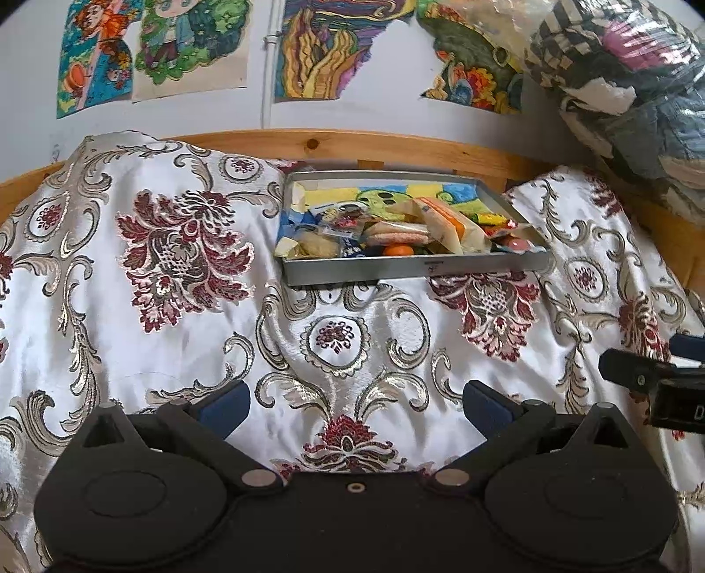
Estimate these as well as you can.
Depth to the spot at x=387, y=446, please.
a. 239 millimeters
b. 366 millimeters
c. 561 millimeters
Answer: a.
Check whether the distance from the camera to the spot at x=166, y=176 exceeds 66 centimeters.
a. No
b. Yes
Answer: a.
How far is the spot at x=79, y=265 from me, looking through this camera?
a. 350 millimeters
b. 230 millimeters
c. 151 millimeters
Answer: b.
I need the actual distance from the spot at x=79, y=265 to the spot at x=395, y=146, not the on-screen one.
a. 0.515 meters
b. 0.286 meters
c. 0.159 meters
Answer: a.
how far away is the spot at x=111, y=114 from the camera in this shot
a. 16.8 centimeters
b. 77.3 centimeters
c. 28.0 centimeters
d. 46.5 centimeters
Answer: d.
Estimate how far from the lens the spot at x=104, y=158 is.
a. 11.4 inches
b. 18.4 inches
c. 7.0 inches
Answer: a.
